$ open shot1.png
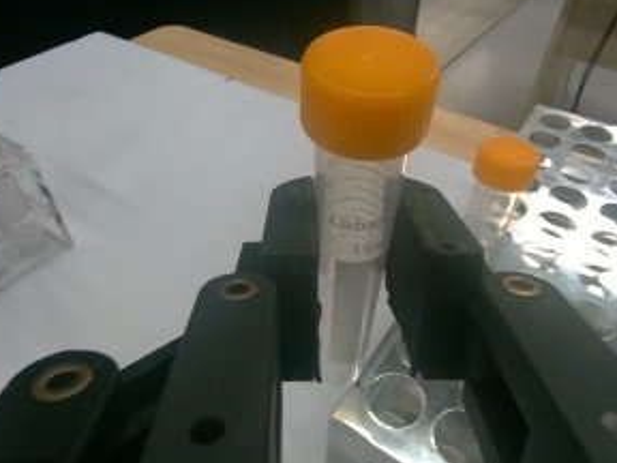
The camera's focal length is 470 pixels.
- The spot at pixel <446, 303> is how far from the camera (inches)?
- 3.1 inches.
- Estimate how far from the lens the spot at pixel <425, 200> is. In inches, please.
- 3.5 inches.
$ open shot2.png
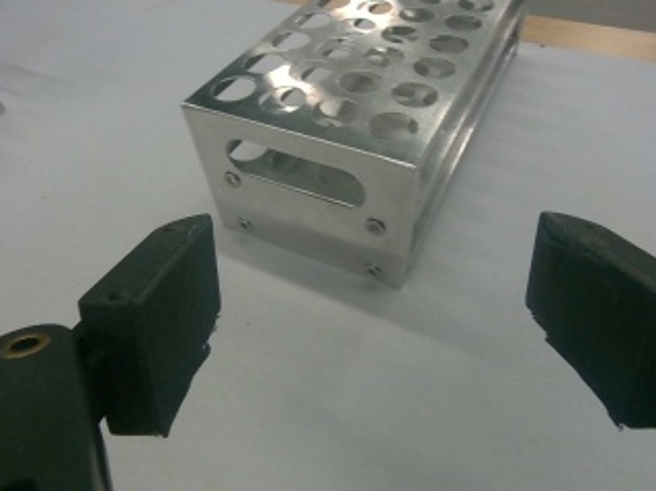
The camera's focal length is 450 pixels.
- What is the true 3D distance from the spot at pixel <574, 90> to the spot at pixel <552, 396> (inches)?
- 9.0 inches.
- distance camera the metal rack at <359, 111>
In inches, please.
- 6.7 inches.
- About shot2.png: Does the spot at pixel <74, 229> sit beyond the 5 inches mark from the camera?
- Yes.
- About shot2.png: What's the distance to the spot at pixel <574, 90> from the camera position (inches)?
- 11.9 inches.
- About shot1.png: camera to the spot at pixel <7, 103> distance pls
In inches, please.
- 16.8 inches.
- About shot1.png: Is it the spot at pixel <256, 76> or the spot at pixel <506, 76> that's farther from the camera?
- The spot at pixel <506, 76>.
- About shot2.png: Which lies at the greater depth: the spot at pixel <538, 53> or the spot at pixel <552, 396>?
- The spot at pixel <538, 53>.
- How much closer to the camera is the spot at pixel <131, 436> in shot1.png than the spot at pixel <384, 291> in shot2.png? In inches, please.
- 5.6 inches.
